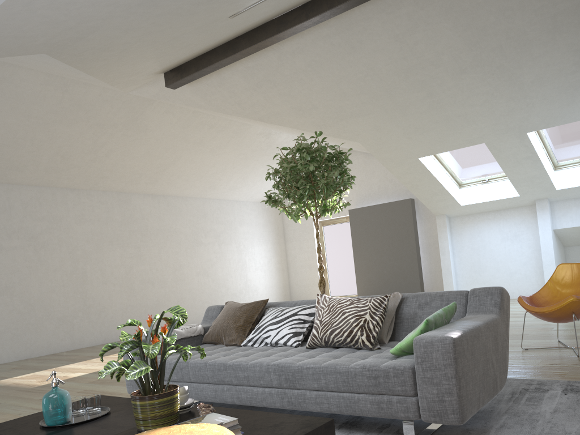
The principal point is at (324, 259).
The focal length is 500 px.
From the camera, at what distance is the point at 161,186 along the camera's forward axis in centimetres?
995

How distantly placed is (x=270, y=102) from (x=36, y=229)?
14.7ft

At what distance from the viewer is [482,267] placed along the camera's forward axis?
9.53 meters

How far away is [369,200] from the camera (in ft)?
38.8

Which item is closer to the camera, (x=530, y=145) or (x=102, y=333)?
(x=530, y=145)

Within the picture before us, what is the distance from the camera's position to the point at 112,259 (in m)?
9.26

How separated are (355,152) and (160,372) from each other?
10485mm

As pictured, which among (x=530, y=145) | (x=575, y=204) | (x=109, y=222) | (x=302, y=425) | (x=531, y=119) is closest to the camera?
(x=302, y=425)

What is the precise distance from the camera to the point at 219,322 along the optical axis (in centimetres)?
388

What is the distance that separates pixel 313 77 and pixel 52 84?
11.0 feet

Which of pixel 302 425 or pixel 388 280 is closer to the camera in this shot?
pixel 302 425

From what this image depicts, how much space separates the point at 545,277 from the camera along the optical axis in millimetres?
8743

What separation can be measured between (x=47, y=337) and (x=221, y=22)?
603 cm

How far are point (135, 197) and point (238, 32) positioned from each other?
5223 mm

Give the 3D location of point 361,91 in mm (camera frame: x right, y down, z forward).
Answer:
(471, -2177, 6525)

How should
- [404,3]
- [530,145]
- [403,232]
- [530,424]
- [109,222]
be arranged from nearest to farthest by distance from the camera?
[530,424] < [404,3] < [530,145] < [109,222] < [403,232]

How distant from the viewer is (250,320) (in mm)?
3760

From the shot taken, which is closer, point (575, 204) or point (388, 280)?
point (575, 204)

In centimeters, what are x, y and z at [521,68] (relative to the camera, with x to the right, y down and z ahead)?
(228, -221, 581)

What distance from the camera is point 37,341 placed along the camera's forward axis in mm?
8041

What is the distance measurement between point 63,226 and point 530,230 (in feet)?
26.8

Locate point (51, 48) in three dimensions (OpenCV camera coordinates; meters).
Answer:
(-2.06, -1.59, 3.78)

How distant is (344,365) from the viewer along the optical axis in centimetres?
256
